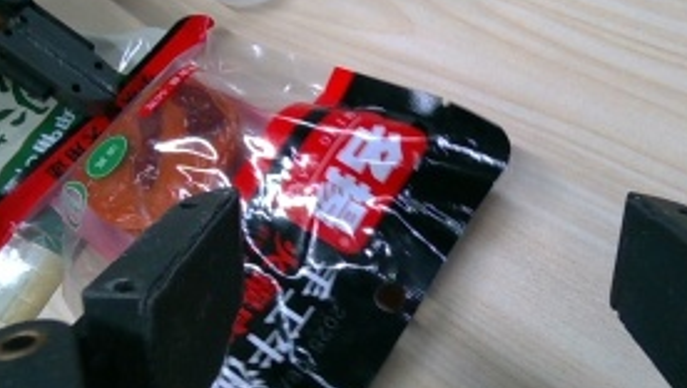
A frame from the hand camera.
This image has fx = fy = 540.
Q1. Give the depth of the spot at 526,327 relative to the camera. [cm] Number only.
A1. 14.7

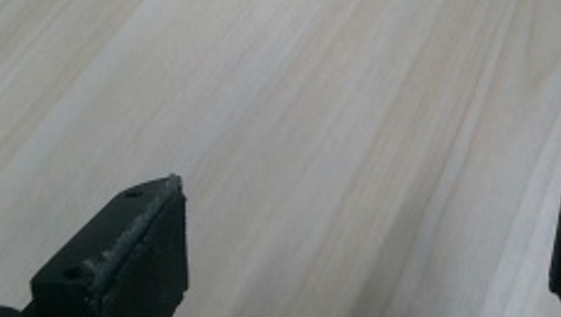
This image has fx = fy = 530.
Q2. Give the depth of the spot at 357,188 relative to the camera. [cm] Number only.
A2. 14.7

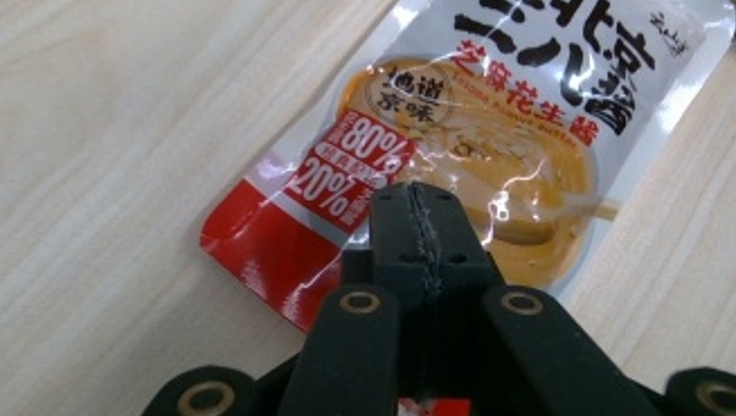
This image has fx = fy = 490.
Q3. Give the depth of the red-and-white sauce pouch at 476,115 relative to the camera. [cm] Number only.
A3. 13.3

